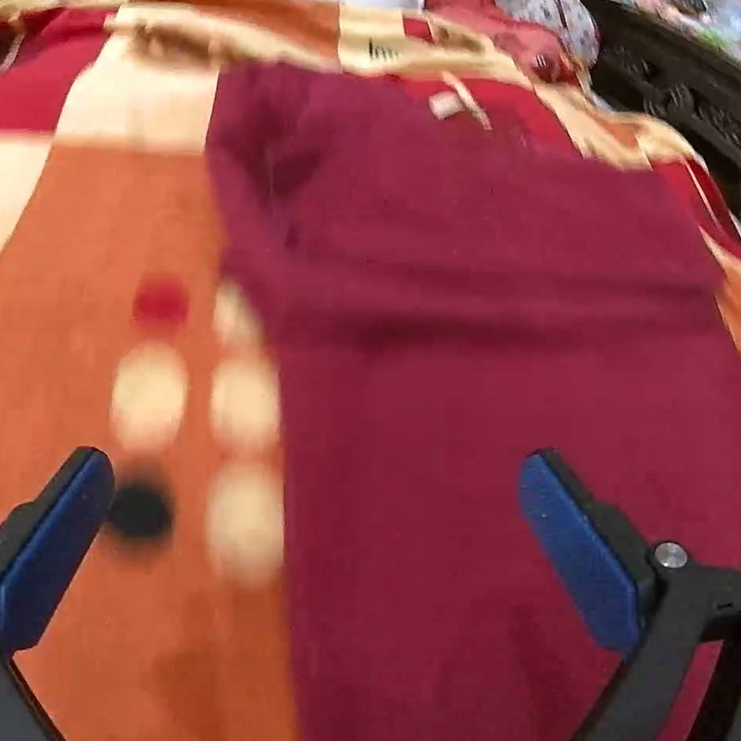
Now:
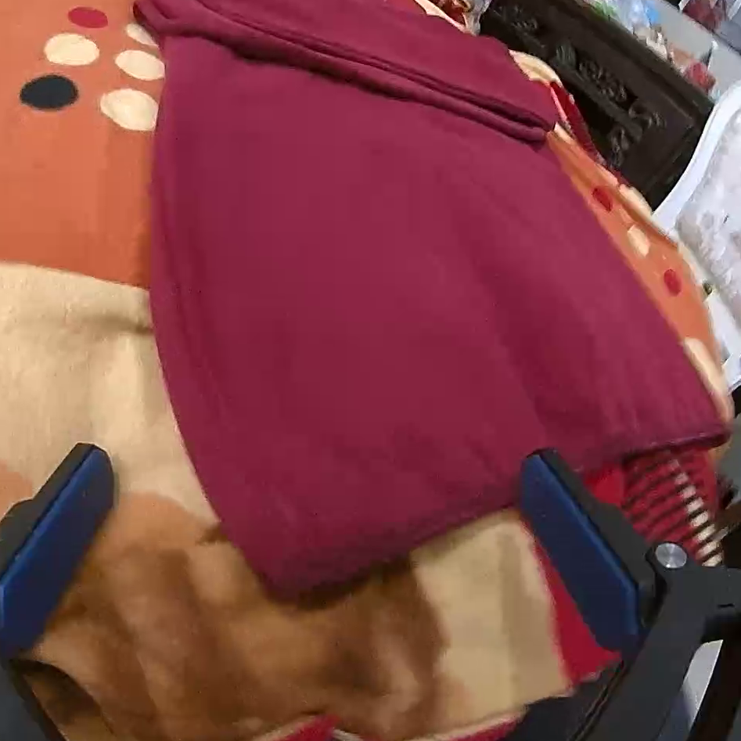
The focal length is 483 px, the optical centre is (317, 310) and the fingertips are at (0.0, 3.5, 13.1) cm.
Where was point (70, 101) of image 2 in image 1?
[168, 523]
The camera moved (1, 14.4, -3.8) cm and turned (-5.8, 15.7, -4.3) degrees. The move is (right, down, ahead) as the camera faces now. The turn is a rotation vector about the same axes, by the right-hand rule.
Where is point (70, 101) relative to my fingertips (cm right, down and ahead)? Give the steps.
Same point in image 1: (168, 523)
Lens distortion: too large to triangulate
Estimated depth ≈ 17.4 cm
Right of the camera ≈ -10.6 cm
Down from the camera ≈ -9.0 cm
From the fingertips = (right, down, depth) − fingertips = (-10.6, -9.0, 17.4) − (0.0, 3.5, 13.1) = (-10.6, -12.5, 4.3) cm
Between the fingers? no
